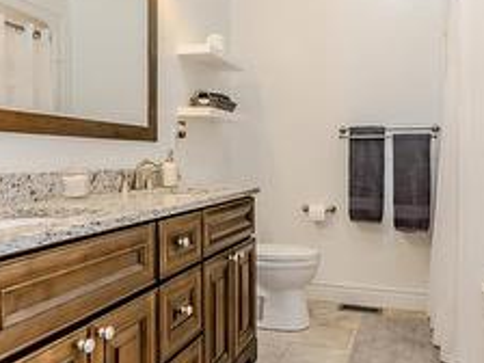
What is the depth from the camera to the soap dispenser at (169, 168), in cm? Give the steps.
Edge pixels: (170, 149), (173, 187)
True size across the view ~ 18.4 cm
Size in pixels = sqrt((173 - 170)**2 + (187 - 149)**2) = 38 px
Focal length ~ 490 px
Distance = focal length * true size / size in pixels = 490 * 18.4 / 38 = 237.3 cm
